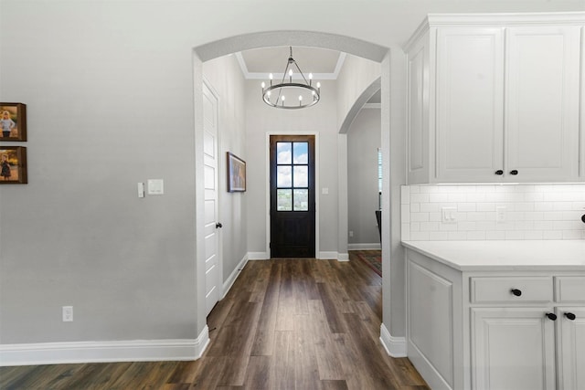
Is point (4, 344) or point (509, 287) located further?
point (4, 344)

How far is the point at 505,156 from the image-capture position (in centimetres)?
175

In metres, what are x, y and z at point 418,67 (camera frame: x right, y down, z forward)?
(0.87, -0.89, 1.92)

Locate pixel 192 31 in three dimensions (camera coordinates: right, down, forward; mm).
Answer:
(-747, -1222, 2064)

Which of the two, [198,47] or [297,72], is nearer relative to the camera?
[198,47]

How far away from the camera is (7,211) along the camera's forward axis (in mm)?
2000

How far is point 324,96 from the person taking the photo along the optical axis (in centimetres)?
513

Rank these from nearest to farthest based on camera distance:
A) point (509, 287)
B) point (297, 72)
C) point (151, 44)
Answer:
point (509, 287), point (151, 44), point (297, 72)

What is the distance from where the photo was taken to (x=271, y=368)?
6.34 ft

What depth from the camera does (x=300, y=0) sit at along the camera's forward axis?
207cm

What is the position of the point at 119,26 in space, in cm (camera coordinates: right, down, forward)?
(-128, -124, 204)

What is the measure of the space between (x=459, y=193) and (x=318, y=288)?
7.07 feet

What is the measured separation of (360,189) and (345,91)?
2.30m

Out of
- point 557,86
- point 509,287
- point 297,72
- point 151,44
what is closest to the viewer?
point 509,287

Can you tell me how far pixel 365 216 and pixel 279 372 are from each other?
4535 millimetres

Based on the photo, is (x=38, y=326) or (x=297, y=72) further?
(x=297, y=72)

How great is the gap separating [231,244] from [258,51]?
290cm

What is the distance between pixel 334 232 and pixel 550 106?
3.77 m

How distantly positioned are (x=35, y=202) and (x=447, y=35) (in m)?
3.06

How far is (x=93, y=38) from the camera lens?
203 cm

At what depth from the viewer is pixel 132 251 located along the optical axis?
2.06 meters

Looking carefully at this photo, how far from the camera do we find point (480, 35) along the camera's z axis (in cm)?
175

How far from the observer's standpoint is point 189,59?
6.79 ft
